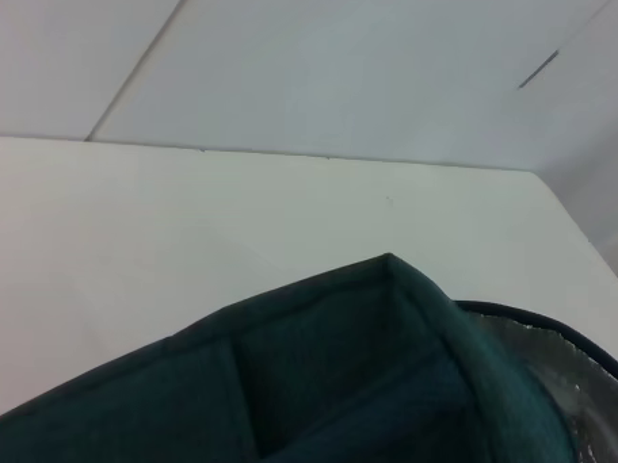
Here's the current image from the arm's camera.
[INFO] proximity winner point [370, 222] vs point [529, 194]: Point [370, 222].
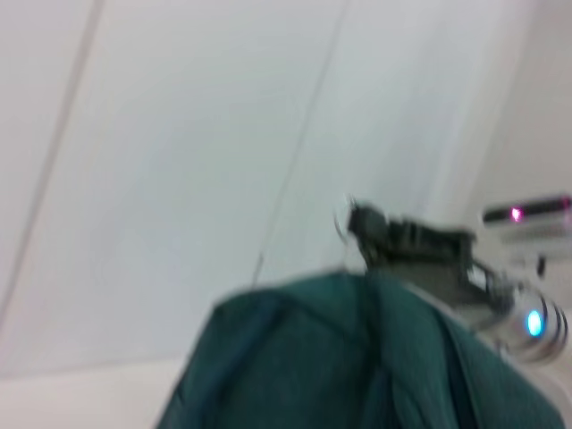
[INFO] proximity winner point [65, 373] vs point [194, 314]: Point [65, 373].
